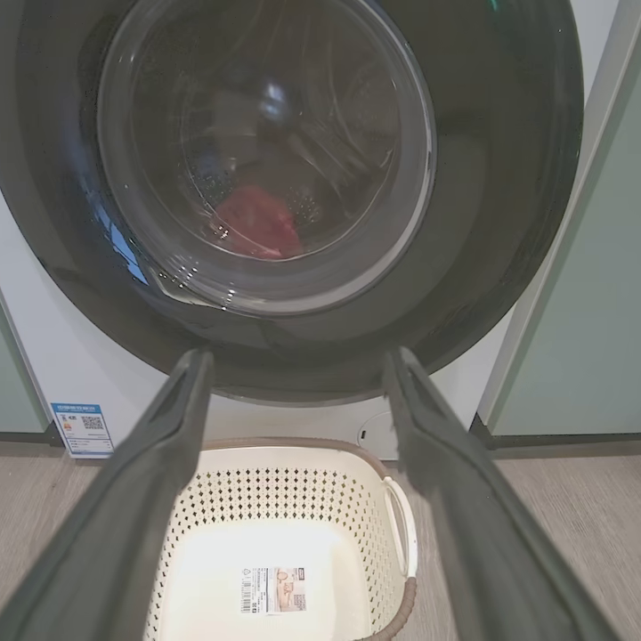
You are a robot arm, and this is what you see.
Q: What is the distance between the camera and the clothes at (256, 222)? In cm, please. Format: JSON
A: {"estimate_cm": 47.8}
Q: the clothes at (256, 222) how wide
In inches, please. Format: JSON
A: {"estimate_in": 2.5}
